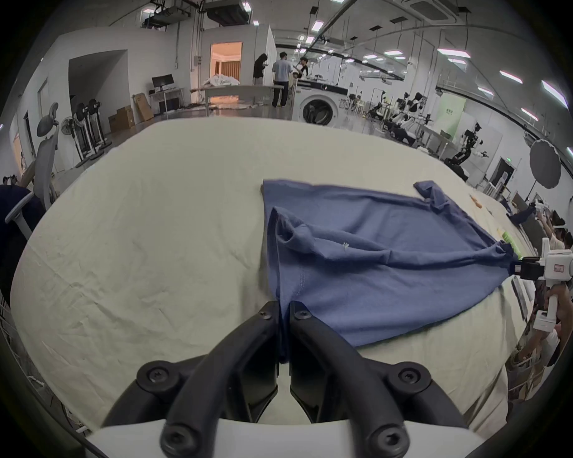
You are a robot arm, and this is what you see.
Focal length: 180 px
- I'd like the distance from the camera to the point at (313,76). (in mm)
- 1595 mm
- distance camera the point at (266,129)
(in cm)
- 65.4 cm
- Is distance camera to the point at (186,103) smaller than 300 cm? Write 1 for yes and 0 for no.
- 0
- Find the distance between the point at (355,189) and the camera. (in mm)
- 367 mm
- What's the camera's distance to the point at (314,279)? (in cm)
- 18.1 cm
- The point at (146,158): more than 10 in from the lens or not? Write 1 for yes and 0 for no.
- 1
